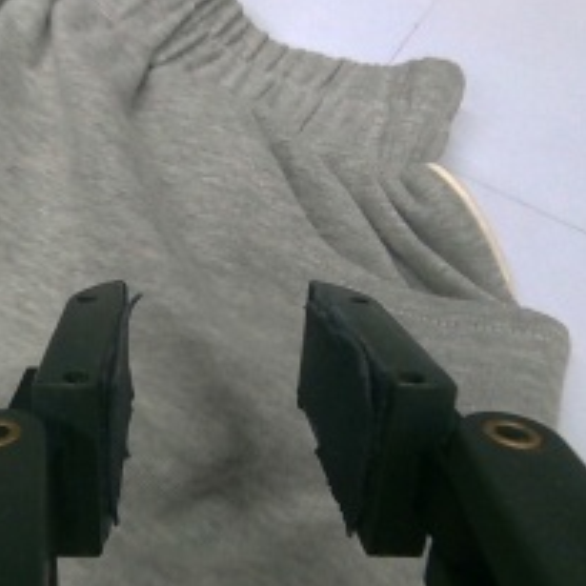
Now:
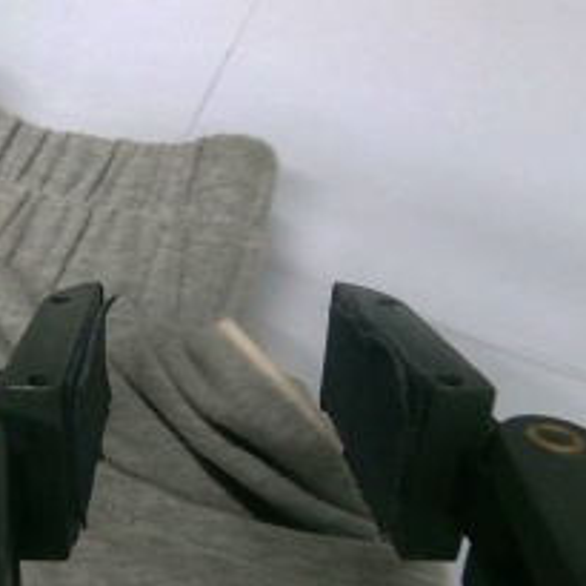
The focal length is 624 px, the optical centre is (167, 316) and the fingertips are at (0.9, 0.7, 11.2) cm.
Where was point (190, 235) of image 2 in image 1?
[400, 117]
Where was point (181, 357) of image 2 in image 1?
[396, 180]
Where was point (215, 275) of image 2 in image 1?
[419, 141]
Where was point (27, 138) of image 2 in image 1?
[272, 48]
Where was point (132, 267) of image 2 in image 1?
[354, 132]
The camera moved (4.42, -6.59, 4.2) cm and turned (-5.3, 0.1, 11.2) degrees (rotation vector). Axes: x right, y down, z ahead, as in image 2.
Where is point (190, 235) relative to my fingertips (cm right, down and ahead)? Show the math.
Match in image 1: (400, 117)
Lens distortion: small
Without the rotation = (400, 117) rotated by (5.3, -0.1, -11.2) degrees = (357, 8)
Shift in y = 8 - 235 = -227 px
Pixels from centre = 8 - 316 = -308 px
Depth = (focal length * move down - pixels from centre * move ahead) / shift = (624 * (-6.59) - (-308) * 4.2) / (-227) = (-4112.16 - (-1293.6)) / (-227) = -2818.56 / (-227) = 12.4 cm
Right of the camera = (x - centre x) * depth / focal length = (190 - 167) * 12.4 / 624 = 0.5 cm
Down from the camera = (y - centre y) * depth / focal length = (235 - 316) * 12.4 / 624 = -1.6 cm
Offset = (right, down, depth) - fingertips = (0.5, -1.6, 12.4) - (0.9, 0.7, 11.2) = (-0.4, -2.3, 1.2) cm
Between the fingers? no
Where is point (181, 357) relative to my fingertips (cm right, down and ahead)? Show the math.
Match in image 1: (396, 180)
Lens distortion: small
Without the rotation = (396, 180) rotated by (5.3, -0.1, -11.2) degrees = (364, 75)
Shift in y = 75 - 357 = -282 px
Pixels from centre = 75 - 316 = -241 px
Depth = (focal length * move down - pixels from centre * move ahead) / shift = (624 * (-6.59) - (-241) * 4.2) / (-282) = (-4112.16 - (-1012.2)) / (-282) = -3099.96 / (-282) = 11.0 cm
Right of the camera = (x - centre x) * depth / focal length = (181 - 167) * 11.0 / 624 = 0.2 cm
Down from the camera = (y - centre y) * depth / focal length = (357 - 316) * 11.0 / 624 = 0.7 cm
Offset = (right, down, depth) - fingertips = (0.2, 0.7, 11.0) - (0.9, 0.7, 11.2) = (-0.7, 0.0, -0.2) cm
Between the fingers? yes
